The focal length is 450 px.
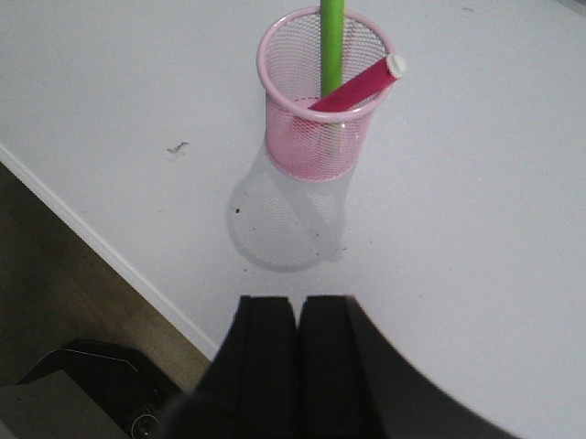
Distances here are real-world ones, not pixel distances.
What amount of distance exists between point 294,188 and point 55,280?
2.985ft

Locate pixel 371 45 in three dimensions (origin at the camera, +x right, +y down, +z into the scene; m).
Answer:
(0.055, -0.112, 0.309)

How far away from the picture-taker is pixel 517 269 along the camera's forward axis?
13.53 inches

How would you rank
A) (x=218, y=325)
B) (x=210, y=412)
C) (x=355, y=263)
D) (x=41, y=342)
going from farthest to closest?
(x=41, y=342) > (x=355, y=263) > (x=218, y=325) > (x=210, y=412)

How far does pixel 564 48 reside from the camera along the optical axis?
1.412 feet

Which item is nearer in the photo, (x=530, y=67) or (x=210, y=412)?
(x=210, y=412)

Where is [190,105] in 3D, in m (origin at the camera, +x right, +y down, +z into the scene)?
(-0.086, -0.089, 0.390)

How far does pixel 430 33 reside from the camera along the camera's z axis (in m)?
0.431

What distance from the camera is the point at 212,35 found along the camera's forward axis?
42.2cm

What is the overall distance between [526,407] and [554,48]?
0.325 metres

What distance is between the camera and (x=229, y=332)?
9.9 cm

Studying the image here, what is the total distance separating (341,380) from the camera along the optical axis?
0.086 m

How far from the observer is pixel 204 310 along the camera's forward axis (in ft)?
1.060

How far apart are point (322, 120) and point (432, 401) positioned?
0.218 meters

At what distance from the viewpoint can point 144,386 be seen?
97.3 cm

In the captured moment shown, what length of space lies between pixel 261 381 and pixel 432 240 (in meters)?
0.291

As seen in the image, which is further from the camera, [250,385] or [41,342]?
[41,342]

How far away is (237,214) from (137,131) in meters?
0.114

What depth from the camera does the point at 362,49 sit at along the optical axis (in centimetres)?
31.7

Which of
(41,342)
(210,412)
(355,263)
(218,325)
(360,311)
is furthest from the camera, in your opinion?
(41,342)

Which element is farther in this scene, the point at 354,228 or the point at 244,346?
the point at 354,228

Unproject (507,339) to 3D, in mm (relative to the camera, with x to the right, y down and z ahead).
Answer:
(155, 93, 323)

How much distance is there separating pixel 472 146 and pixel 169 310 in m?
0.278
